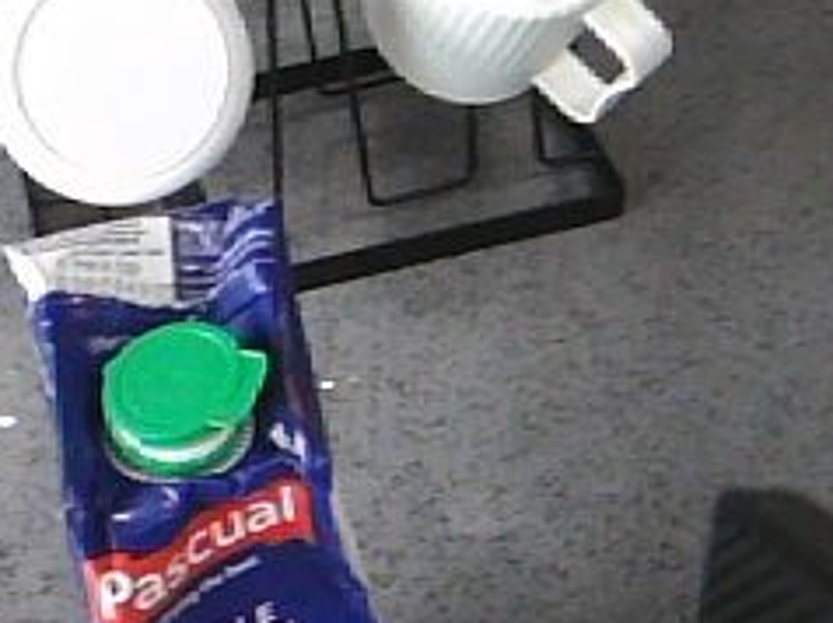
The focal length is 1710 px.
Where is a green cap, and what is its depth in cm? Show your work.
Position in the image: (183, 383)
Opposite edges: (159, 472), (198, 323)
Apparent span = √((198 − 159)² + (472 − 323)²) = 154 px
Physical span ≈ 3.2 cm
Depth = focal length × physical span ÷ apparent span = 1710 × 3.2 ÷ 154 = 35.5 cm
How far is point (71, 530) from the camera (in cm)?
36.0
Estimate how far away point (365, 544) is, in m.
0.561
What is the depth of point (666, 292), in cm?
63.3
